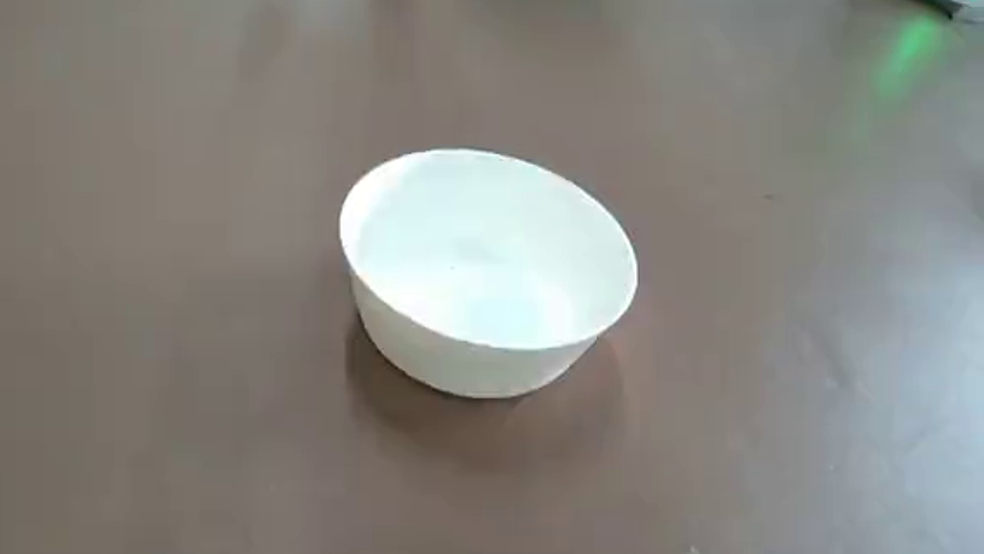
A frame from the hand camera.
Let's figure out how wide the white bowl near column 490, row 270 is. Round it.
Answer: 5 in.
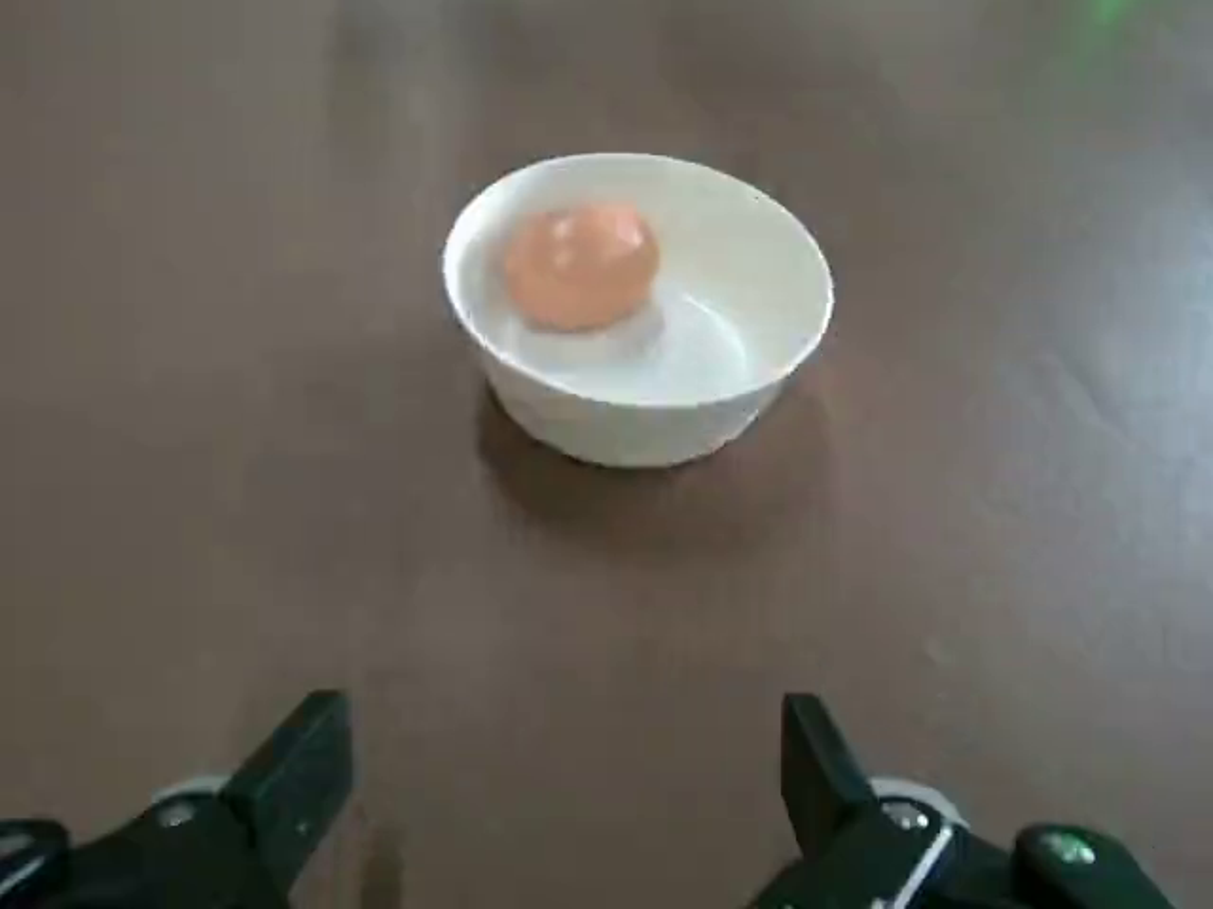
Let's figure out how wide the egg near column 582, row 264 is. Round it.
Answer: 2 in.
